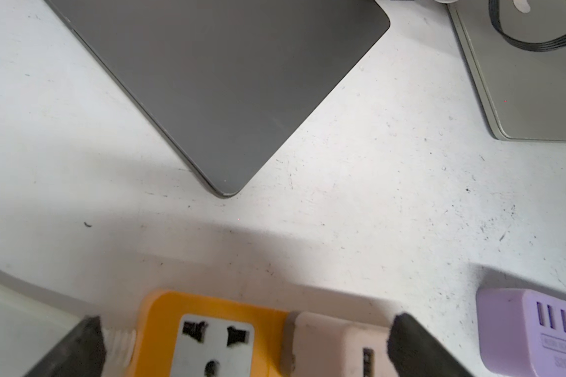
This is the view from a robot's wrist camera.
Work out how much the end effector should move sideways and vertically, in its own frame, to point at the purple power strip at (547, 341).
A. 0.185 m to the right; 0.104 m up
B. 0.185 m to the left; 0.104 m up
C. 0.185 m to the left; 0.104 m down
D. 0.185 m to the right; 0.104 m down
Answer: D.
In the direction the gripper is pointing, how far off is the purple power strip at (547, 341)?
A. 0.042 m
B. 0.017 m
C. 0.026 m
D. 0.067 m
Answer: D.
